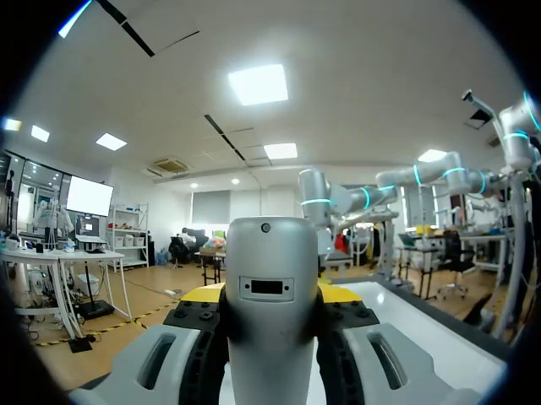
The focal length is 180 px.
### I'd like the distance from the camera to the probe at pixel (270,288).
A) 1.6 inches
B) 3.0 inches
B)

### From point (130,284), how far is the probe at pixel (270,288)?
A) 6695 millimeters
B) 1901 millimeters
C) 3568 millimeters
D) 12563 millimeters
C)

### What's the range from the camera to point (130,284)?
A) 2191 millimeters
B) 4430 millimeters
A)

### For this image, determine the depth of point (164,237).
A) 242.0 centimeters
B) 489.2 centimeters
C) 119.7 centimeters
B)

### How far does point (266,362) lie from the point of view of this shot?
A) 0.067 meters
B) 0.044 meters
A)

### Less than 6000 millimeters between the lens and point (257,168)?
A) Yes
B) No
A)

